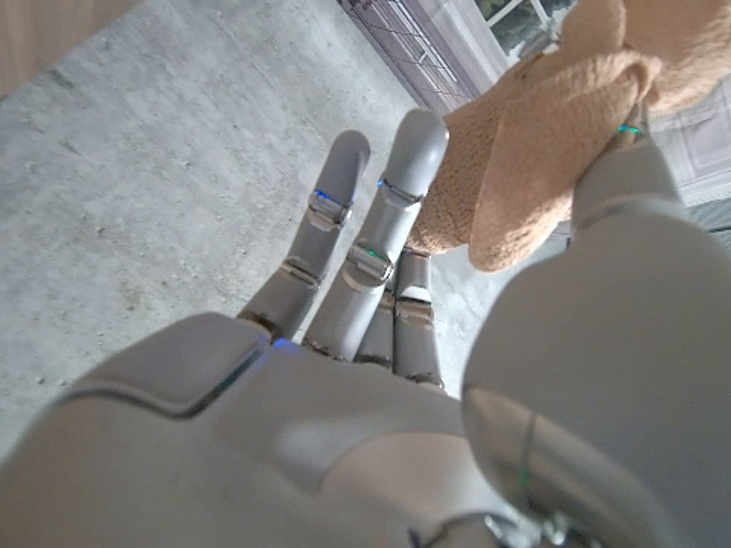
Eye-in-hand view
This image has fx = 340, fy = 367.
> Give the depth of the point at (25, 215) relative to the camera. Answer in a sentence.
The distance from the camera to the point at (25, 215) is 42.9cm.
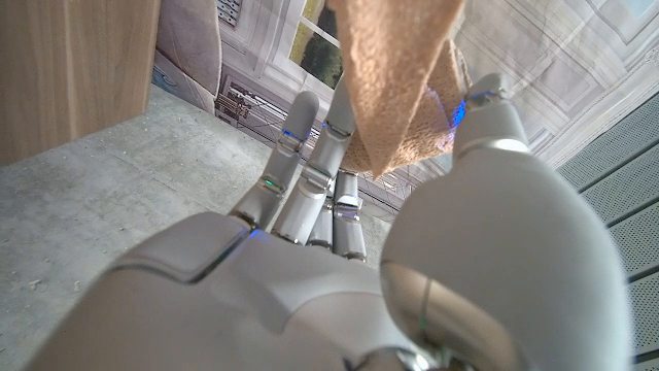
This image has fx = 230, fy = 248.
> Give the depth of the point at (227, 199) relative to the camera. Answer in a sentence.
The distance from the camera to the point at (227, 199) is 55.5cm.
